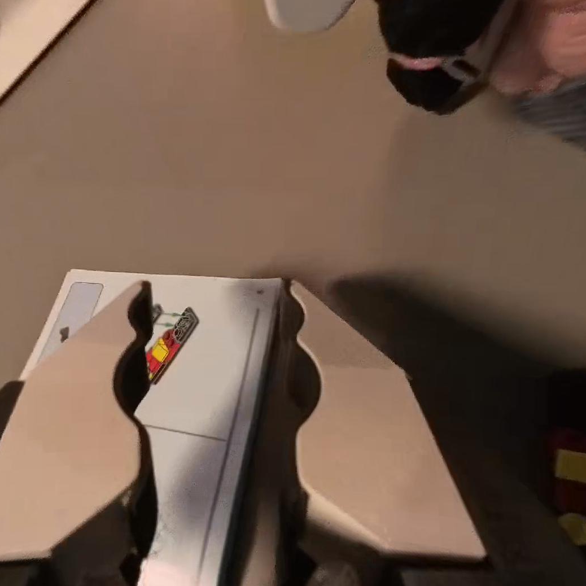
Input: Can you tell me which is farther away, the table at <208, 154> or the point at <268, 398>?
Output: the table at <208, 154>
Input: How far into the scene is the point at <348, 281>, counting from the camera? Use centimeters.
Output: 18.0 cm
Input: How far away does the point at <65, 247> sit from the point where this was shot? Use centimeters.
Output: 21.2 cm
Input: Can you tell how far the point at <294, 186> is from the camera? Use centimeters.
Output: 20.5 cm
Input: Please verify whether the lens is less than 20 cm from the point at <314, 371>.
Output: yep
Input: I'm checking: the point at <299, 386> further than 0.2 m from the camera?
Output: nope
